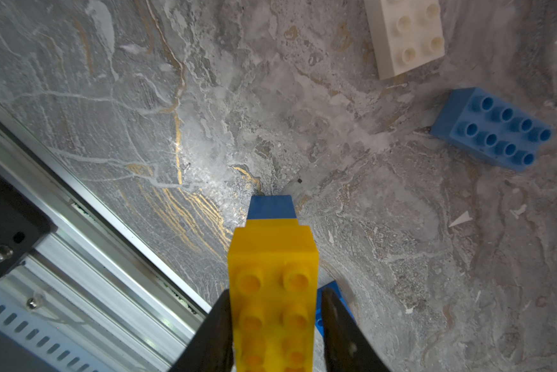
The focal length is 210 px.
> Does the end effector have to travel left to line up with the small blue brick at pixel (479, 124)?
no
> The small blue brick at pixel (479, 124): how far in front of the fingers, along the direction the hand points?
84 millimetres.
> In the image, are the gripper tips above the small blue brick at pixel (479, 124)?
No.
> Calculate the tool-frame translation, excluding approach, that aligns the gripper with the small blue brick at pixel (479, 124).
Right 135 millimetres / up 54 millimetres.
